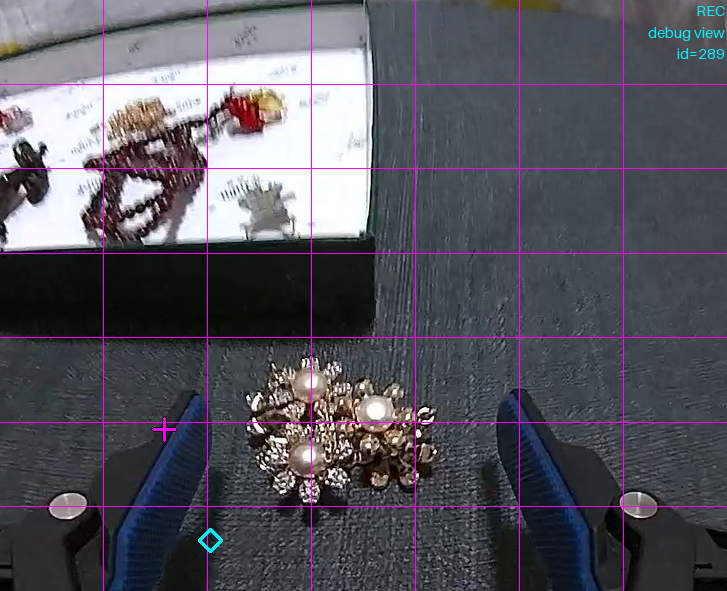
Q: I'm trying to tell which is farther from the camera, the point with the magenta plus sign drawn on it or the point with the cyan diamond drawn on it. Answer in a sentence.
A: Of the two, the point with the magenta plus sign drawn on it and the point with the cyan diamond drawn on it, the farther is the point with the cyan diamond drawn on it.
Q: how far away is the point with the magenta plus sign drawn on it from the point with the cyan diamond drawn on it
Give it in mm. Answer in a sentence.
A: The point with the cyan diamond drawn on it and the point with the magenta plus sign drawn on it sit about 43 millimeters from each other.
